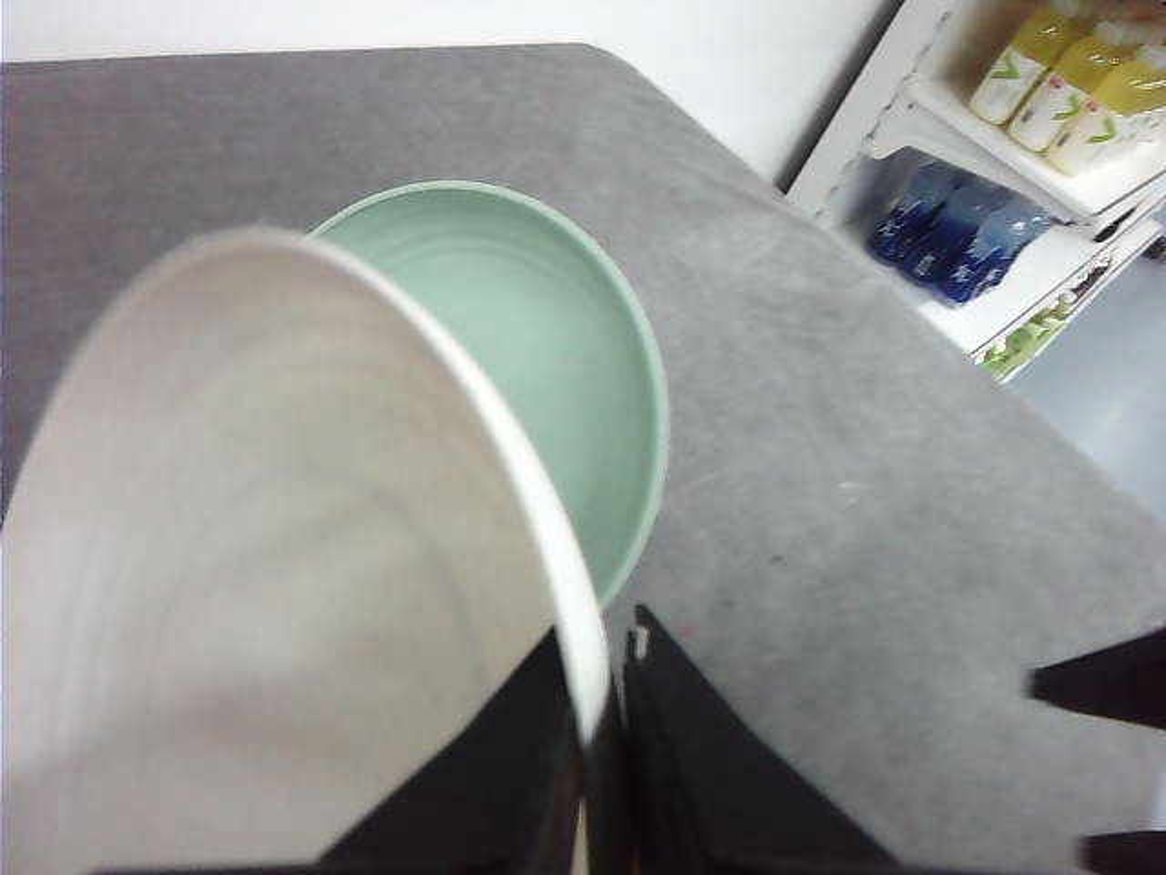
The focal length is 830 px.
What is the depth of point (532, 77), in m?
0.79
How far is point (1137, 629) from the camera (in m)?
0.59
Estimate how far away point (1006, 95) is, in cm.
124.1
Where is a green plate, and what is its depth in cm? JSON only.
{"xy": [507, 272], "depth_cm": 34.2}
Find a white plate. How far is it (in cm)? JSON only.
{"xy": [288, 542], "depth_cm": 18.6}
